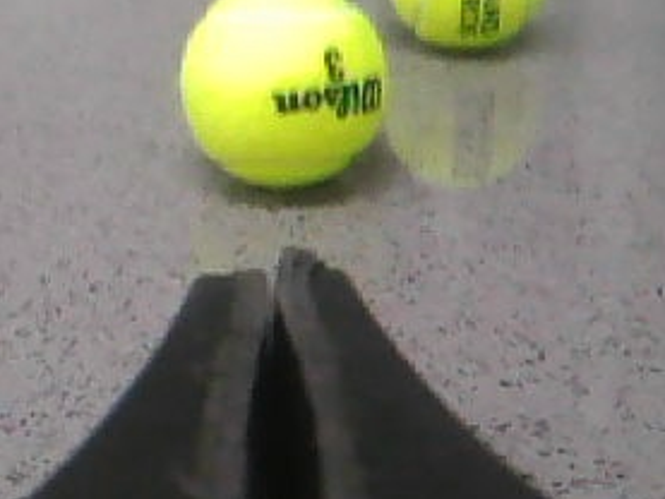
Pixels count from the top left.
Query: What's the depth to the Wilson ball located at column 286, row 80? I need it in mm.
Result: around 349 millimeters
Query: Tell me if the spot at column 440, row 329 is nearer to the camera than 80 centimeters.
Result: yes
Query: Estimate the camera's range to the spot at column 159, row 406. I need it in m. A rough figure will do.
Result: around 0.09 meters
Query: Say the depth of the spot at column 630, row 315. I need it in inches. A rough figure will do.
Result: around 13 inches
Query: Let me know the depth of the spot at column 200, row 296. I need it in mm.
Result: around 115 millimeters
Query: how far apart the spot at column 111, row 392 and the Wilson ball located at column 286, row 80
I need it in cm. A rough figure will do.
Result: around 11 centimeters
